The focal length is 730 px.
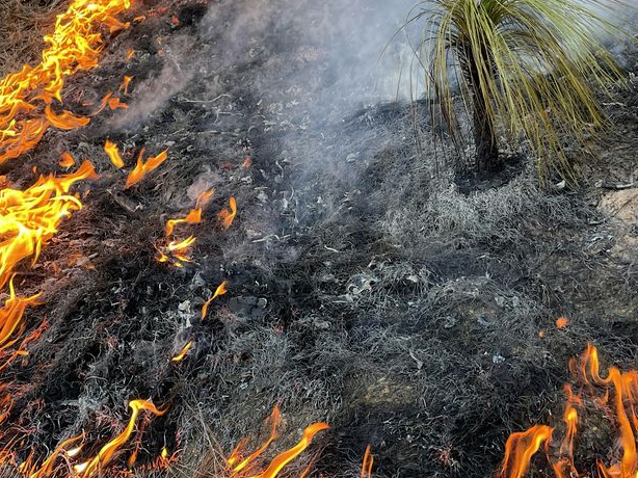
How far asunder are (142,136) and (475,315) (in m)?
2.26

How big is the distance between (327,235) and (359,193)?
0.30 m

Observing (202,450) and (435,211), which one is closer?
(202,450)

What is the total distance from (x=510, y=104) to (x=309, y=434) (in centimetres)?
145

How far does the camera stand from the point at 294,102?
13.8ft

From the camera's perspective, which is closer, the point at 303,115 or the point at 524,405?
the point at 524,405

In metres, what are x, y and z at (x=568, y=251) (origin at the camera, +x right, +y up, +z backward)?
(0.98, -0.05, -2.89)

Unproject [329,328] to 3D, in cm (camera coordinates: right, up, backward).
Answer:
(4, -34, -288)

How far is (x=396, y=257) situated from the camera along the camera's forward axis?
3.12 metres

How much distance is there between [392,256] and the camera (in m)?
3.13

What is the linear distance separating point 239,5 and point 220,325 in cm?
274

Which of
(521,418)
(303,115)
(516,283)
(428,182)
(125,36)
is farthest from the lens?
(125,36)

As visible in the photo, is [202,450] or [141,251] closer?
[202,450]

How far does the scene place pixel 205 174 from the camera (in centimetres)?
376

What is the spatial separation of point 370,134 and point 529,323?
4.89 ft

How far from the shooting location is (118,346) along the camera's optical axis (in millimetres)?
2944

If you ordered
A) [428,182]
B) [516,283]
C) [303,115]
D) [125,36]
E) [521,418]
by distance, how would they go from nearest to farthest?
1. [521,418]
2. [516,283]
3. [428,182]
4. [303,115]
5. [125,36]

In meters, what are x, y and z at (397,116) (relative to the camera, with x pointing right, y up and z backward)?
(0.42, 0.65, -3.83)

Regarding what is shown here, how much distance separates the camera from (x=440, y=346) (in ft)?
8.82

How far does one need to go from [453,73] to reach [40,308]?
234 centimetres

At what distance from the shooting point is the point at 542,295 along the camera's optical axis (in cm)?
276

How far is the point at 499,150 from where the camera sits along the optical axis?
11.0 feet

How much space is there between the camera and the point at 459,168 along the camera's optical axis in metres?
3.33
